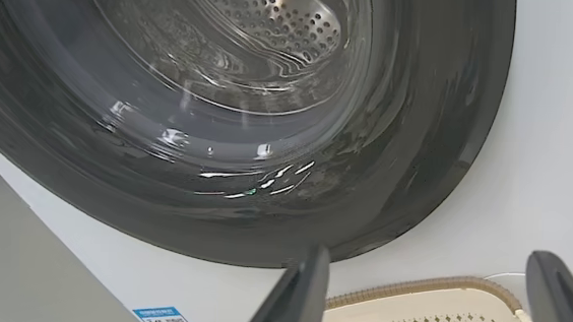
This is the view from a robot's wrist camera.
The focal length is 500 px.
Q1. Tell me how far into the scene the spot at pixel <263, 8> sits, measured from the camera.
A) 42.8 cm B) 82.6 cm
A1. A)

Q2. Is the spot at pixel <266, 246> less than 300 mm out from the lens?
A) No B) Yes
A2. A)

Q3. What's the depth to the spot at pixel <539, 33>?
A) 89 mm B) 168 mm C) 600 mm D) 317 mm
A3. D)

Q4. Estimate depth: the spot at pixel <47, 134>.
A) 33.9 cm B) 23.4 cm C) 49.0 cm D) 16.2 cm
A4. C)

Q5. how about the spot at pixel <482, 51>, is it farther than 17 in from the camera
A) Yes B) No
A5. B)

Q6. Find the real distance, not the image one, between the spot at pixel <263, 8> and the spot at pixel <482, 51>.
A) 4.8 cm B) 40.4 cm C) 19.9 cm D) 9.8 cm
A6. C)

